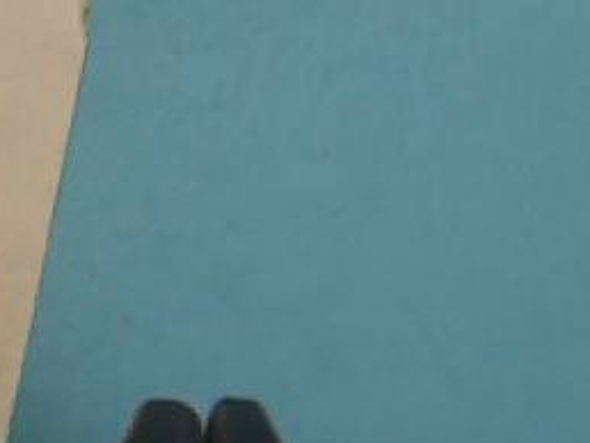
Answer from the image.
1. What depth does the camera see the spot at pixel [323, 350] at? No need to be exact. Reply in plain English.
382 millimetres, roughly.
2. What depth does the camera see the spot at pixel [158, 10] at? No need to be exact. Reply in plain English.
391 millimetres, roughly.
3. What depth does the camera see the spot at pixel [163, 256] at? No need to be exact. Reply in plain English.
375 millimetres, roughly.
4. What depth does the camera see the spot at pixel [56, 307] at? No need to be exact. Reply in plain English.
363 millimetres, roughly.
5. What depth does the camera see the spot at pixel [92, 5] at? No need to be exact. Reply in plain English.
385 millimetres, roughly.
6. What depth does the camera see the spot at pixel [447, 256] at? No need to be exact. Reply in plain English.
399 millimetres, roughly.
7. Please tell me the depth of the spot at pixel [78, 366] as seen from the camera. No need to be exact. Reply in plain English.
It's about 362 millimetres away.
